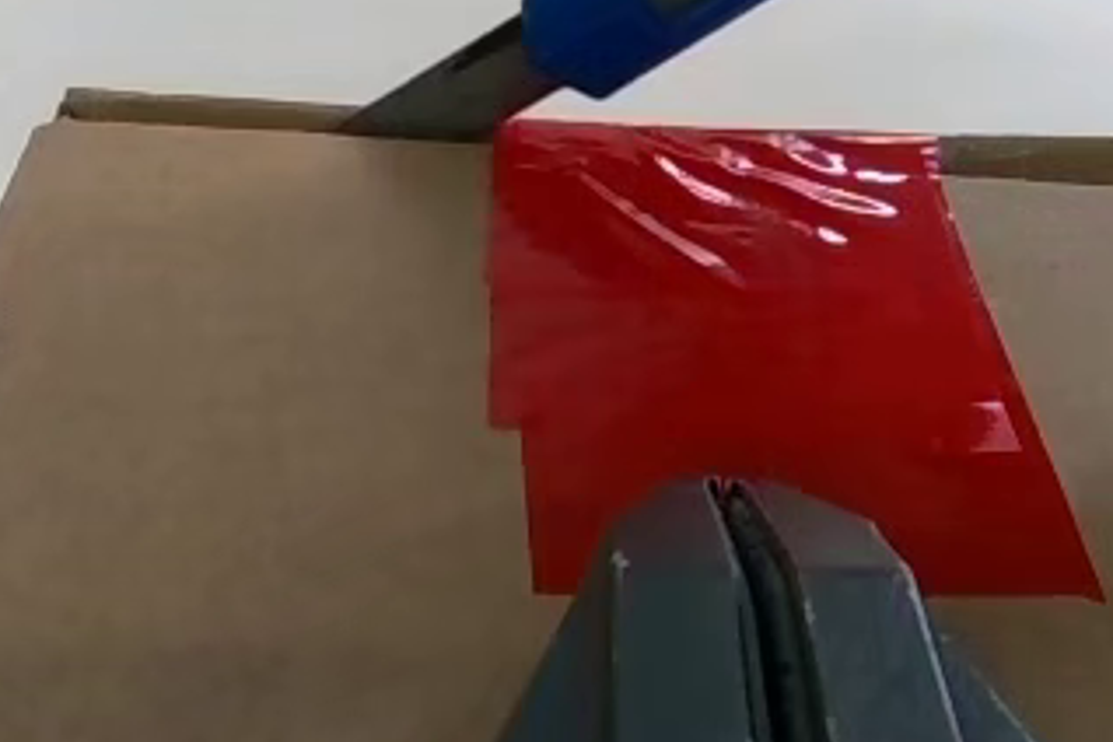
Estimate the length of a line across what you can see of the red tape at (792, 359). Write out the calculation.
Physical span: about 4.6 cm
Edges: (490, 358), (1005, 361)
Apparent span = sqrt((1005 - 490)^2 + (361 - 358)^2) = 515 px
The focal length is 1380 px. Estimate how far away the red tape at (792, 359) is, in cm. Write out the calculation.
Depth = focal length * physical span / apparent span = 1380 * 4.6 / 515 = 12.3 cm
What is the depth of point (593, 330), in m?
0.12
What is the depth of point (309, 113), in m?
0.14
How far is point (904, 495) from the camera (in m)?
0.11
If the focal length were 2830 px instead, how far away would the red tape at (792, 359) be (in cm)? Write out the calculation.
Depth = focal length * physical span / apparent span = 2830 * 4.6 / 515 = 25.3 cm
